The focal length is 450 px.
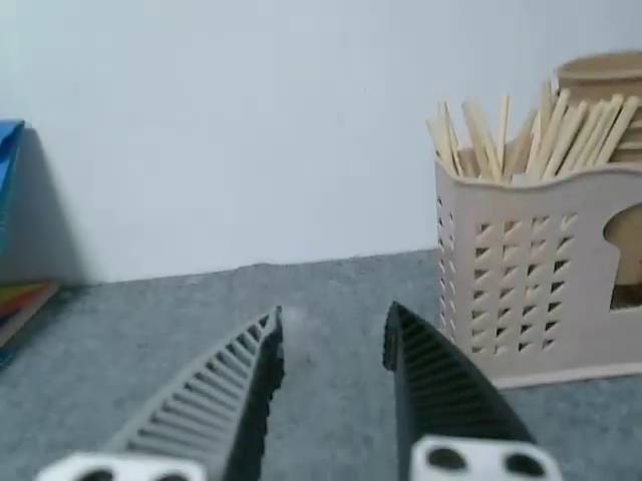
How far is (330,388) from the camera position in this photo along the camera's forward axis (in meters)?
0.340

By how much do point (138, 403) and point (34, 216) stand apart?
27.4 centimetres

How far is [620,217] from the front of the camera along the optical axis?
0.863 feet

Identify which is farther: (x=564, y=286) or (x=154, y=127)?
(x=154, y=127)

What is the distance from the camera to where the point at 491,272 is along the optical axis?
10.67 inches

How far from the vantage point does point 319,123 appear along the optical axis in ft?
1.484

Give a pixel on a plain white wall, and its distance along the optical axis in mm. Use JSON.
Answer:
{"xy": [252, 131], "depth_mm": 456}

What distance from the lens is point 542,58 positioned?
0.424 meters

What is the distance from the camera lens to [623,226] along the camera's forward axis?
0.267m

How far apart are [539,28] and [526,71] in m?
0.037

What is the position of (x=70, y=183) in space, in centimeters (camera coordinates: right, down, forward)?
(-26.3, -6.1, 48.0)

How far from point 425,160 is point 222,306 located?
255mm

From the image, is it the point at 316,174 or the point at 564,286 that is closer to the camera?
the point at 564,286

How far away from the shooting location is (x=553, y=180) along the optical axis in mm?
239

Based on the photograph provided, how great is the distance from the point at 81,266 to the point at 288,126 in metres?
0.291

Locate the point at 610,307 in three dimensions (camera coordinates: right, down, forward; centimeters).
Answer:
(18.3, 4.1, 28.6)

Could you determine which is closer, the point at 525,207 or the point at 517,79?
the point at 525,207

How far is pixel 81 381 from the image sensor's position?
0.380 meters
